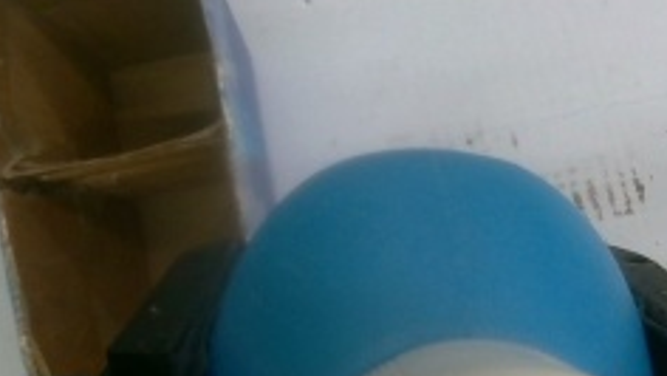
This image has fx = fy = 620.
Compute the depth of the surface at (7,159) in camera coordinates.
276 millimetres
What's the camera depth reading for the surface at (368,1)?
442 millimetres
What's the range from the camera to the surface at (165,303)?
87 millimetres
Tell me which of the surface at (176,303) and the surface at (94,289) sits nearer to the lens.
The surface at (176,303)
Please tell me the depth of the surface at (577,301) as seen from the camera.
80 millimetres
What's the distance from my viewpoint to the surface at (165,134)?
429 millimetres
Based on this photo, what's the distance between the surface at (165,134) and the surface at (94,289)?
136 millimetres
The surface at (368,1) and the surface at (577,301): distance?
390 millimetres
